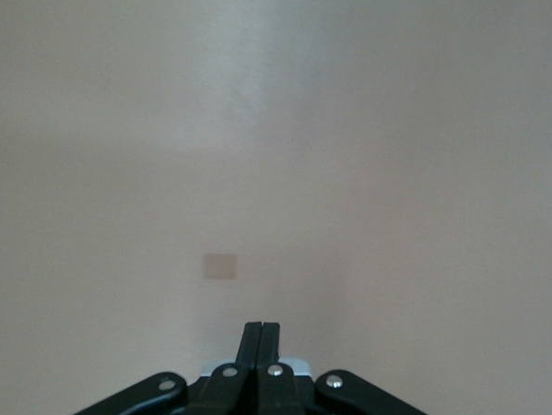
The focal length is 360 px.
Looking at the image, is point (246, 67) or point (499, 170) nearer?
point (246, 67)

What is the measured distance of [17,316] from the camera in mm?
307

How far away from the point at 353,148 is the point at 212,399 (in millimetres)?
258

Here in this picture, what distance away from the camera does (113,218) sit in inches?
12.06

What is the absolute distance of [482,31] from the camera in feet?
1.045

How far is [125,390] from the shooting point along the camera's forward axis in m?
0.108

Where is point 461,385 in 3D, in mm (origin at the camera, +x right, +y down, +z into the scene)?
(180, 174, 340)

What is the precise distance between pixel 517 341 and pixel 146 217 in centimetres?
37.1

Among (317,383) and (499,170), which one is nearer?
(317,383)

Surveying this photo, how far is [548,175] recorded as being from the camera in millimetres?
332

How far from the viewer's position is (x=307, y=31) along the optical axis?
1.008 ft

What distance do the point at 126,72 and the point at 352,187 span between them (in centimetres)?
21.6

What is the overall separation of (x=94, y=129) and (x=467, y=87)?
0.331 meters

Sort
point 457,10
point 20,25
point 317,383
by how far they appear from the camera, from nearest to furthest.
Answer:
point 317,383, point 20,25, point 457,10

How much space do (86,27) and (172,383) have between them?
0.300 meters

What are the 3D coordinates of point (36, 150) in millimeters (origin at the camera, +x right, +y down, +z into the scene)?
(-199, -47, 299)

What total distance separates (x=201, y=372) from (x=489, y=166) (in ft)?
1.069

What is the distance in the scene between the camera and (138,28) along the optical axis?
0.976 feet

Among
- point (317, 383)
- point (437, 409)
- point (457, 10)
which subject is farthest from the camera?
point (437, 409)

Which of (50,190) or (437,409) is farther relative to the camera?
(437,409)

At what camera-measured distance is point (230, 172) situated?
0.311 metres

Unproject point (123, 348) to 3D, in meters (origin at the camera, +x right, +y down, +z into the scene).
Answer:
(-0.134, 0.123, 0.314)

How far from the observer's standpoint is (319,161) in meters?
0.316
